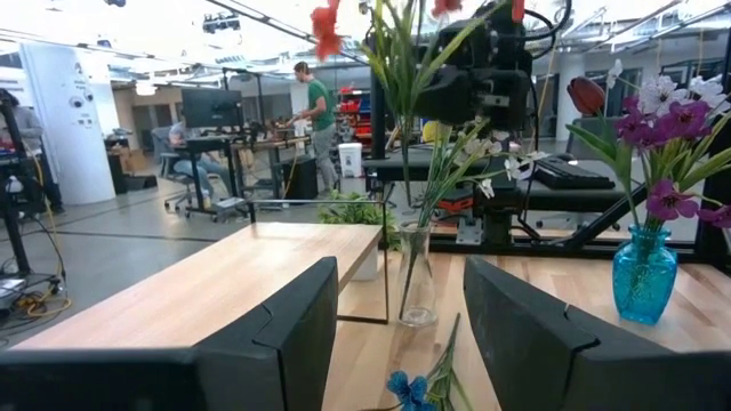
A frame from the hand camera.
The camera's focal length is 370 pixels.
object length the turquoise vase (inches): 5
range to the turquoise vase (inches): 19
